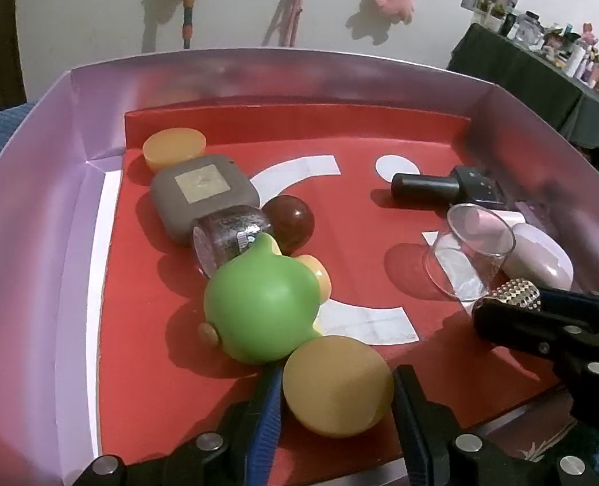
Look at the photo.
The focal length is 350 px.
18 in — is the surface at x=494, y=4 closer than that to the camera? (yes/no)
No.

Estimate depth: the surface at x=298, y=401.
About 4.1 in.

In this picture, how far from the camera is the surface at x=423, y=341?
About 5.8 in.

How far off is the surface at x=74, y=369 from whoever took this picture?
About 4.5 in.

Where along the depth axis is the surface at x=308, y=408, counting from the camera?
About 4.0 in.

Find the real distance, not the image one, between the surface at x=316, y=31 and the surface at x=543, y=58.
About 37.0 in.

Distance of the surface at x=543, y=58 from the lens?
About 42.3 in.

